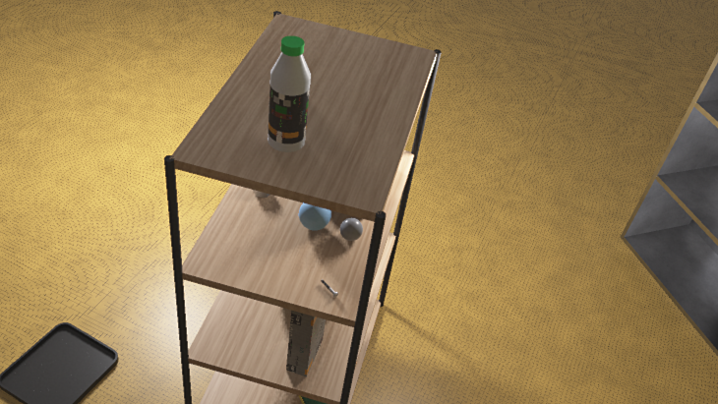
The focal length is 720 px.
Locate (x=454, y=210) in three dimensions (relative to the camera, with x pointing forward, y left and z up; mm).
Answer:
(2064, -277, -26)

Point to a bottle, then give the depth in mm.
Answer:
[288, 97], 965 mm

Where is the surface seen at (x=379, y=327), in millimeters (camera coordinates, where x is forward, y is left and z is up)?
(1720, -48, -304)

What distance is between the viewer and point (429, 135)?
231.8 cm

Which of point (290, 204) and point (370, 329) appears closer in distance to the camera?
point (290, 204)

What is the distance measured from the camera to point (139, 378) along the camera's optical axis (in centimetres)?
154.1

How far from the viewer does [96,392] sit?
1505 millimetres

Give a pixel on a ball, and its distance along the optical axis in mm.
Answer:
[351,229], 1215 mm

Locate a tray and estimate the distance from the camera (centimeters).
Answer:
(58, 371), 152.8 centimeters

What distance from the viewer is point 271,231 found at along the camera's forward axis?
1236 millimetres

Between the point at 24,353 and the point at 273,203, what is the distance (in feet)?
2.283

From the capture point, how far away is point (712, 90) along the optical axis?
67.95 inches

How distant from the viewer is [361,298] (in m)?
1.067

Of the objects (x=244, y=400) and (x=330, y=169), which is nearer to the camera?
(x=330, y=169)

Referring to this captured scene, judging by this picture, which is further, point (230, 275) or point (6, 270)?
point (6, 270)

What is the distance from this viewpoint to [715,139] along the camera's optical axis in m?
1.870

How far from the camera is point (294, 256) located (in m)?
1.200

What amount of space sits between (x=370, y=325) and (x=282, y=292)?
599 millimetres

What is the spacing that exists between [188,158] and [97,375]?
0.764 m

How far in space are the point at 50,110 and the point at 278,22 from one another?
118.0 centimetres
